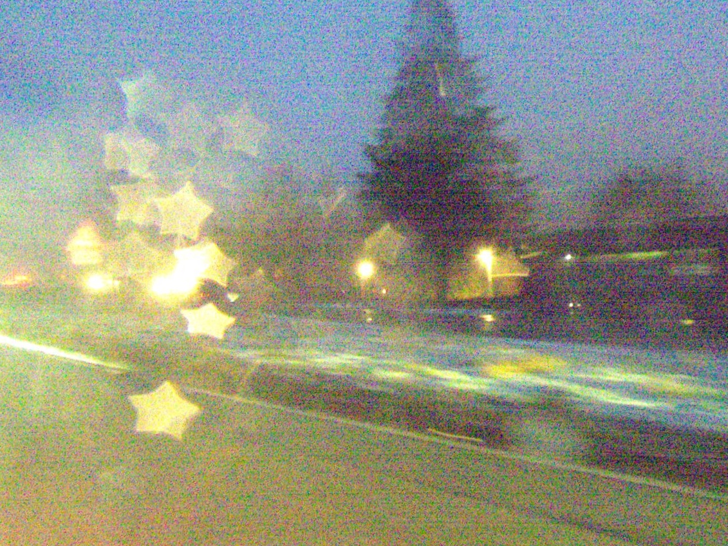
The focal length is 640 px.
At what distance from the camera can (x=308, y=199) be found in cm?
5756

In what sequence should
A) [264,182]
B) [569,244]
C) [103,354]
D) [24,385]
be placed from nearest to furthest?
[24,385] < [103,354] < [569,244] < [264,182]

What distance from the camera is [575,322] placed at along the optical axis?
84.9ft

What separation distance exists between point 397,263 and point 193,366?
41974 millimetres

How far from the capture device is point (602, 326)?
22947mm

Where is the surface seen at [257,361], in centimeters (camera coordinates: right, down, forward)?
(-175, 144, 1106)

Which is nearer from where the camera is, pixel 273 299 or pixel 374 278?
pixel 374 278

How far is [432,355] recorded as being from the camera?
13.2 meters

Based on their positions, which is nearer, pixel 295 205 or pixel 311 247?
pixel 295 205

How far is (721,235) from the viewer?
25.4 metres

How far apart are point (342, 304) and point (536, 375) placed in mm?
41189

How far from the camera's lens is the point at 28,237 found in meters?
16.5

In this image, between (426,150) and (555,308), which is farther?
(426,150)

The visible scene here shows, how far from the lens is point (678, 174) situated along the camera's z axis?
66484mm

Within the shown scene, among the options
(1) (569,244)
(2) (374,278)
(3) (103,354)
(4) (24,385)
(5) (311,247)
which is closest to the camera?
(4) (24,385)

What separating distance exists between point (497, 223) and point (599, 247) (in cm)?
875

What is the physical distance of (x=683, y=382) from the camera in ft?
29.9

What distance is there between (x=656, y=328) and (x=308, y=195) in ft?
130

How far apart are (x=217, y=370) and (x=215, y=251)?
59.5 meters

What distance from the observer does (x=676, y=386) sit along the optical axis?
8.69 metres

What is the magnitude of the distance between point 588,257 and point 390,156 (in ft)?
48.8

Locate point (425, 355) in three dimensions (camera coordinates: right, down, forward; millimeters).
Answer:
(1294, 1658, 13280)

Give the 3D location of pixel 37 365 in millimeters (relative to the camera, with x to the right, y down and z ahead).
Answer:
(-6314, 1754, 13450)
